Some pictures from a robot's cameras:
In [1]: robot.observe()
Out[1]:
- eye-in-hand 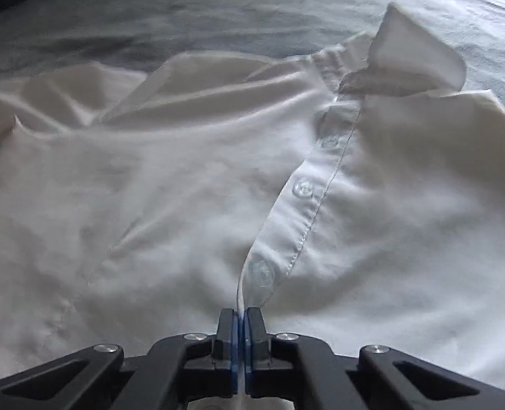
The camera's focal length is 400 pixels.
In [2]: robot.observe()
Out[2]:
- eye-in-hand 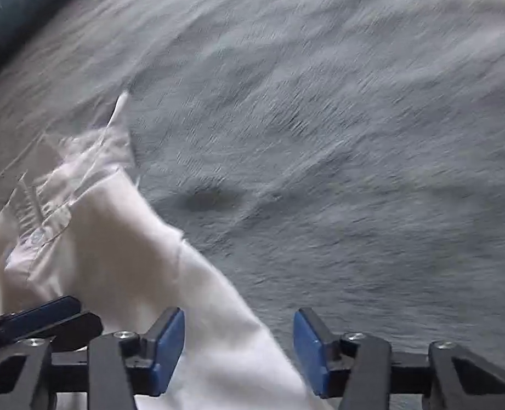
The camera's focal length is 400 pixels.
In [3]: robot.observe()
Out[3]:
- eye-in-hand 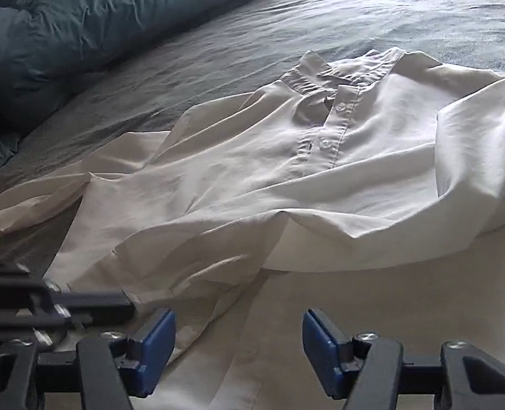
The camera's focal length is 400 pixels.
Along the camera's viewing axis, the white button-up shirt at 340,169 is 298 mm out.
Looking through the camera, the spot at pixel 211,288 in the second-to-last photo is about 187 mm away.
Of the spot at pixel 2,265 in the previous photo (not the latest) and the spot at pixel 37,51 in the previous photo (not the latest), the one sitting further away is the spot at pixel 37,51 in the previous photo (not the latest).
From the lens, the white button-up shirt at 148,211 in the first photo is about 231 mm away.
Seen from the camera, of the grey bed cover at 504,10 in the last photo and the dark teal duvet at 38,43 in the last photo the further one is the dark teal duvet.
